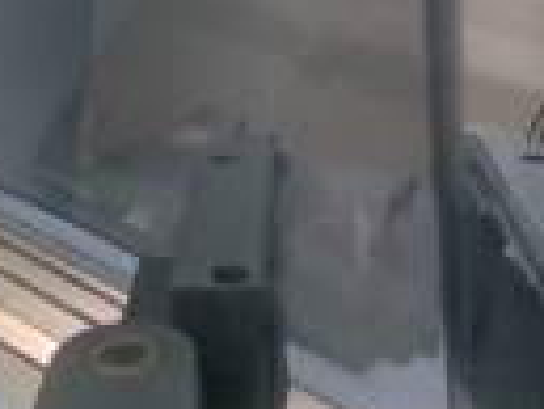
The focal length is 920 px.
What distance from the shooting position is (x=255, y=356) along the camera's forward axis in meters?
0.077

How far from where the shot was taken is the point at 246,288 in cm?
7.6

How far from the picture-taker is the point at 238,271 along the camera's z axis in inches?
3.09

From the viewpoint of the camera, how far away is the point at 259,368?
0.078 m

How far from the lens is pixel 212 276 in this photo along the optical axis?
7.8cm

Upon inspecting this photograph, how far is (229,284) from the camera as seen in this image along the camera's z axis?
0.076m

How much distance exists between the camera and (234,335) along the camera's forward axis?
76mm

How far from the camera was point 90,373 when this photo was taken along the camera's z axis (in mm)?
68

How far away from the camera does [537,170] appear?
0.095 metres
